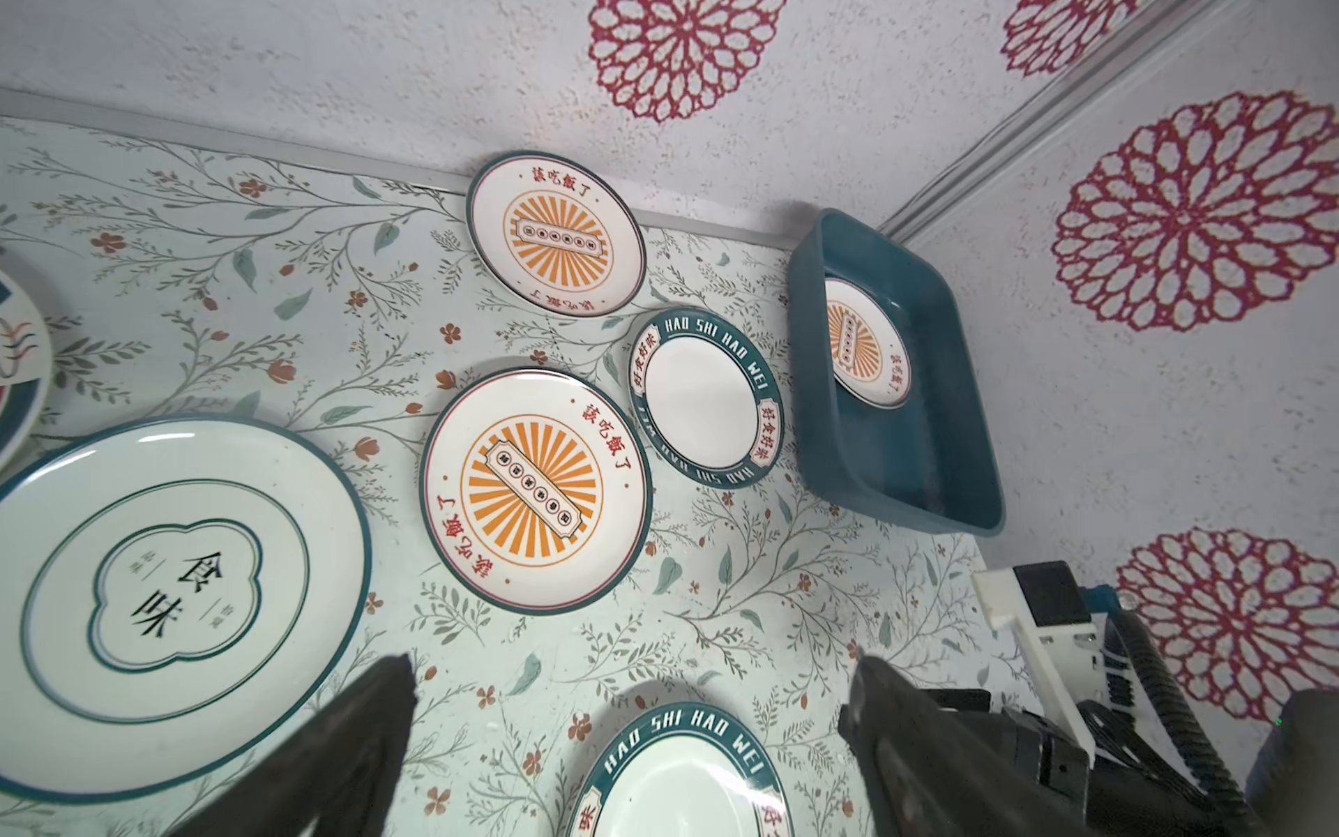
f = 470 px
Measured in 3D, the distance from the green-rimmed plate located at [708, 411] to the blue bin located at [904, 463] is eleven inches.
Side to side, the width of the green-rimmed plate located at [708, 411] is about seven inches.
From the lens, the red-and-teal rimmed plate located at [537, 475] is about fourteen inches away.
The width across the red-and-teal rimmed plate located at [537, 475] works out to seven inches.
